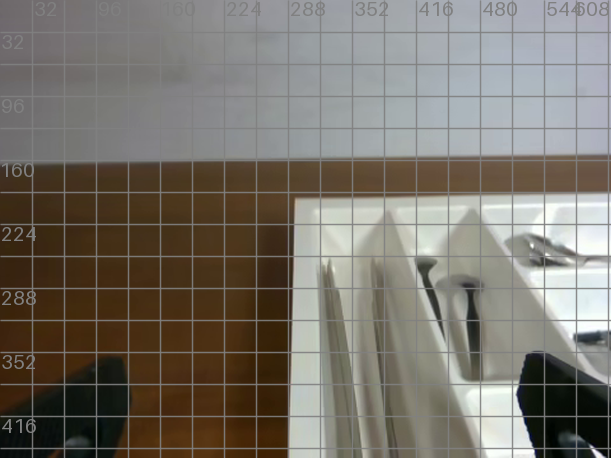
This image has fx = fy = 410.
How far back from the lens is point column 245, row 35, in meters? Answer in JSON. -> {"answer_m": 0.524}
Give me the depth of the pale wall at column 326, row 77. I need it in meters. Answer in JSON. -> {"answer_m": 0.553}
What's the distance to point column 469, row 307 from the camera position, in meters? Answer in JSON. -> {"answer_m": 0.334}
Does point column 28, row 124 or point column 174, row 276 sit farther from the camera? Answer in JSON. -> {"answer": "point column 28, row 124"}
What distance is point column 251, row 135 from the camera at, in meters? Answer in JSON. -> {"answer_m": 0.594}
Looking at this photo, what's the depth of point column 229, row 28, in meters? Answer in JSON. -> {"answer_m": 0.519}
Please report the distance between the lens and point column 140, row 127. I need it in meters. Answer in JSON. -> {"answer_m": 0.586}
